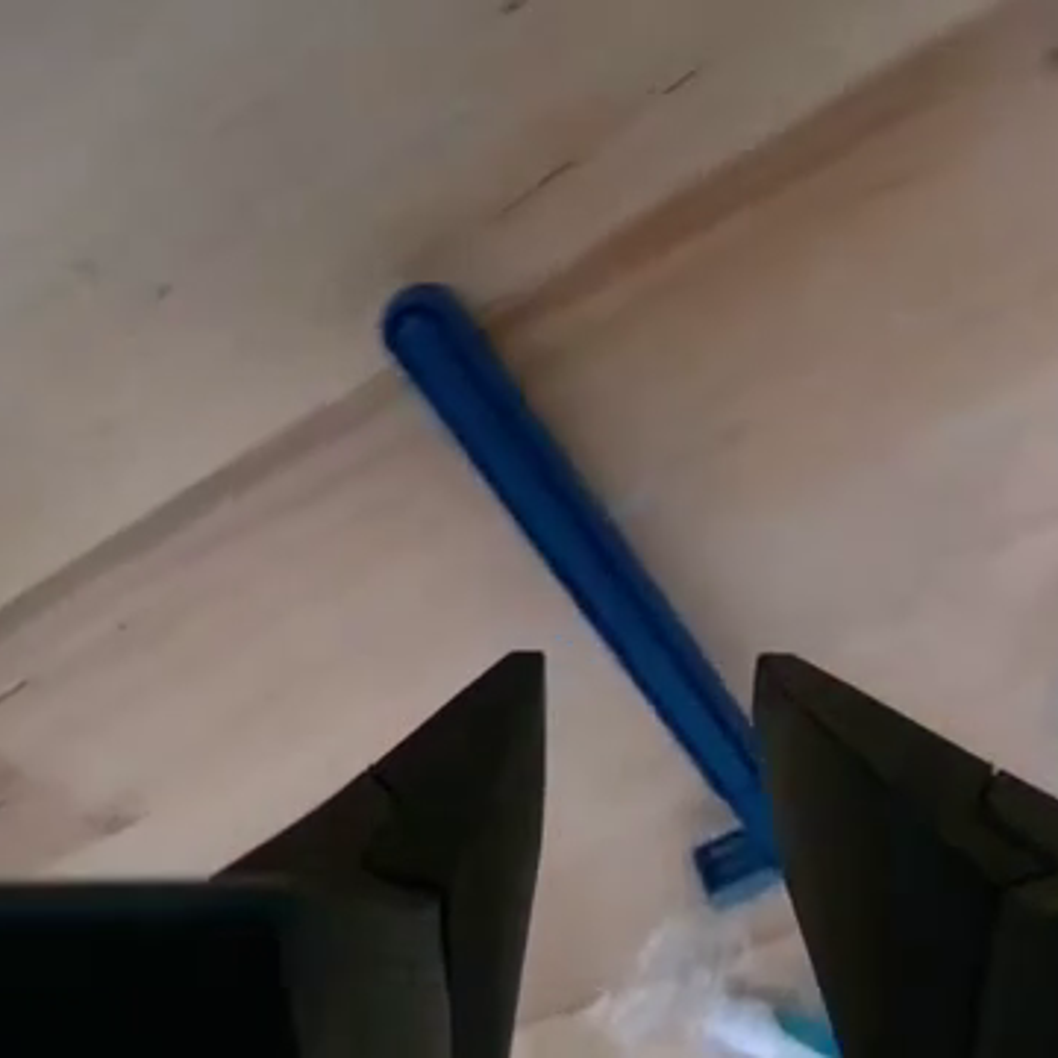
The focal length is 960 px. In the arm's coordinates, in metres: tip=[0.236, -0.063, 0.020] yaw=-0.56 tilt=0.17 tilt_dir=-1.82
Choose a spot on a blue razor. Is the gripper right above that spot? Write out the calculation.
Blue razor: at (568, 565)
Going straight down, the gripper lands at: (631, 575)
Offset right in the picture ≈ -0.009 m
Offset up in the picture ≈ 0.003 m
Picture right, in the arm's axes = (cos(yaw), sin(yaw)) = (cos(-0.56), sin(-0.56)) = (0.847, -0.531)
Picture up, in the arm's axes = (-sin(yaw), cos(yaw)) = (0.531, 0.847)
Move = offset right * picture right + offset up * picture up = -0.009 * (0.847, -0.531) + 0.003 * (0.531, 0.847) = (-0.006, 0.007) m
Goal = tip + move = (0.236, -0.063) + (-0.006, 0.007) = (0.230, -0.056) m
Length of the move = sqrt((-0.006)^2 + 0.007^2) = 0.009 m
Lined up (within 0.02 m)? 0.009 < 0.02, so yes
